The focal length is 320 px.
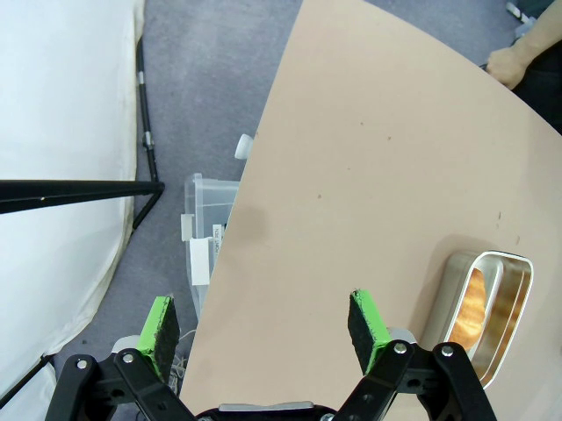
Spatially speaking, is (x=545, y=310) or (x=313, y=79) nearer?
(x=313, y=79)

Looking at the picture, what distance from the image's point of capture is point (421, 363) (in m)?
0.098

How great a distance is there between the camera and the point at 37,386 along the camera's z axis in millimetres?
1000

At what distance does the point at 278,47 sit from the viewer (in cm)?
111.3

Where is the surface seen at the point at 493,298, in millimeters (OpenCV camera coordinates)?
(281, 111, 347)

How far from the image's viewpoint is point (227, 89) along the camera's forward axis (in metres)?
1.109

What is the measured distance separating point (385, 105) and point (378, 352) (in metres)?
0.264

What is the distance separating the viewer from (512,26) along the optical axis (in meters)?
1.276

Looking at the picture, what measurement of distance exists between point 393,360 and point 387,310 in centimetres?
25.4

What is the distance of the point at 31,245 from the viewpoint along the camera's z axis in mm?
662

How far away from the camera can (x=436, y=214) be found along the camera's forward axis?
1.065 feet

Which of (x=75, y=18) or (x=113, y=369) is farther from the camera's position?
(x=75, y=18)

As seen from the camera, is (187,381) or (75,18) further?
(75,18)

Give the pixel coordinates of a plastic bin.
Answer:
(204,238)

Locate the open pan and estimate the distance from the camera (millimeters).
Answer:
(502, 303), 328 millimeters

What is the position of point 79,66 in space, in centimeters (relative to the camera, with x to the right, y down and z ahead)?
(-56.2, -41.5, 69.4)

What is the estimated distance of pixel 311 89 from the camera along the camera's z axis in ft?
0.950

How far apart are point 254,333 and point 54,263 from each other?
817mm

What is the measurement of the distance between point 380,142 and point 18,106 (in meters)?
0.705
